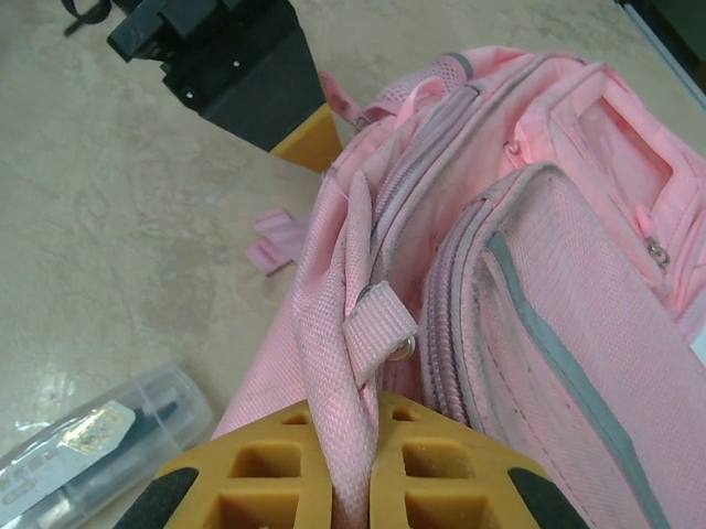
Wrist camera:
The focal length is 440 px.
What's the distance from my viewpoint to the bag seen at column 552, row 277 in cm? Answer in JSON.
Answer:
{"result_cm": 15.9}
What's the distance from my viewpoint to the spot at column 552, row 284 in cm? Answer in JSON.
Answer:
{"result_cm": 15.7}
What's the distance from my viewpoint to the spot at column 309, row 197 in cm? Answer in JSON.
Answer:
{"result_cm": 31.9}
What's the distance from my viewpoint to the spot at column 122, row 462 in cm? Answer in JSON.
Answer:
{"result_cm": 20.9}
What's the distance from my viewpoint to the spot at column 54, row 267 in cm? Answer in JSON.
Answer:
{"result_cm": 26.4}
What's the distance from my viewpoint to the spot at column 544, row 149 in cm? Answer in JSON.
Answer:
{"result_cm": 20.2}
